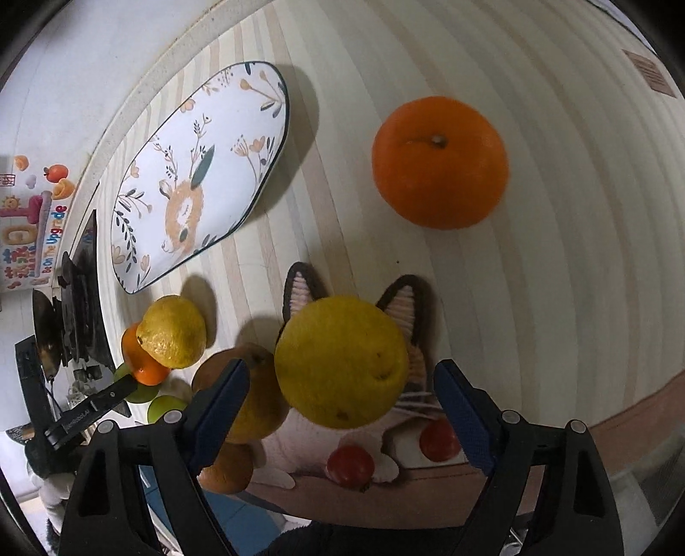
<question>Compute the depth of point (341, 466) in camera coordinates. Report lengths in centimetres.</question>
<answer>About 14.0 cm from the camera.</answer>
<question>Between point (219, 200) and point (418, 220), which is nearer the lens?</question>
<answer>Point (418, 220) is nearer the lens.</answer>
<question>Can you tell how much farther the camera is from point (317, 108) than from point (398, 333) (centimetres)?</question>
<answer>Estimated 3.9 cm.</answer>
